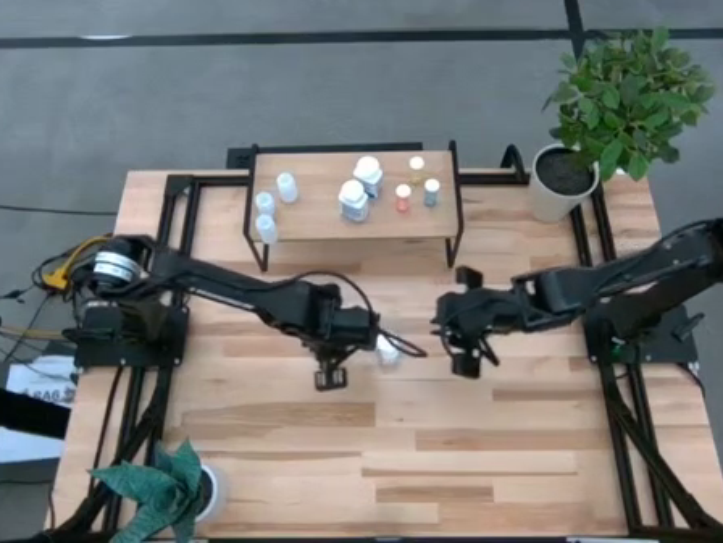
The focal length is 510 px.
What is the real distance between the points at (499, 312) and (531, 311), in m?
0.049
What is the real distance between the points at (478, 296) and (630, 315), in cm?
34.1
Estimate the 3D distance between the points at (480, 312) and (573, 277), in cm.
13.8
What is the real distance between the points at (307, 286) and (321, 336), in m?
0.080
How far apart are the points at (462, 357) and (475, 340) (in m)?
0.057
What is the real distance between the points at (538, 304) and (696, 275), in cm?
24.6
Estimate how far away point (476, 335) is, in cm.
82.1
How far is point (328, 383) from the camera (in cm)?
86.2
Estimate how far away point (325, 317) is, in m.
0.768
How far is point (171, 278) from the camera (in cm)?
65.7
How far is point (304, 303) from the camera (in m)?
0.735
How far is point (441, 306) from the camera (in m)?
0.795
